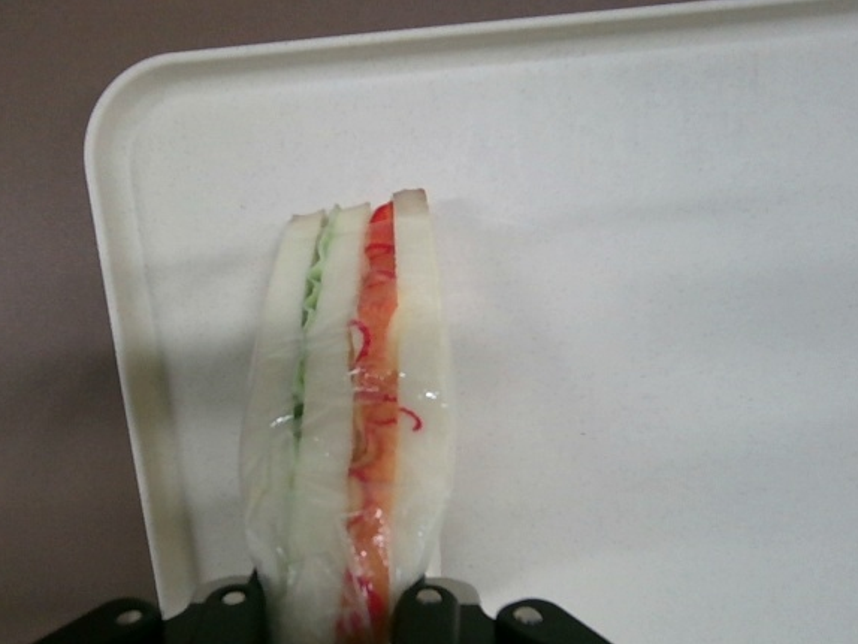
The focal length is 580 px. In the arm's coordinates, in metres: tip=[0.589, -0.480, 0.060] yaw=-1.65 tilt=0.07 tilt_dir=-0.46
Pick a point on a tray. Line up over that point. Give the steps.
Tray: at (643, 178)
Spot straight below the gripper: (349, 550)
Error right in the image ≈ 0.105 m
Error up in the image ≈ 0.114 m
Image right, in the arm's axes = (cos(yaw), sin(yaw)) = (cos(-1.65), sin(-1.65)) = (-0.079, -0.997)
Image up, in the arm's axes = (-sin(yaw), cos(yaw)) = (0.997, -0.079)
Move = error right · image right + error up · image up = 0.105 · (-0.079, -0.997) + 0.114 · (0.997, -0.079) = (0.105, -0.114) m
New position = tip + move = (0.589, -0.480) + (0.105, -0.114) = (0.694, -0.594) m
Distance to move = √(0.105² + (-0.114)²) = 0.155 m
Lined up to begin with (within 0.02 m)? 0.155 ≥ 0.02, so no
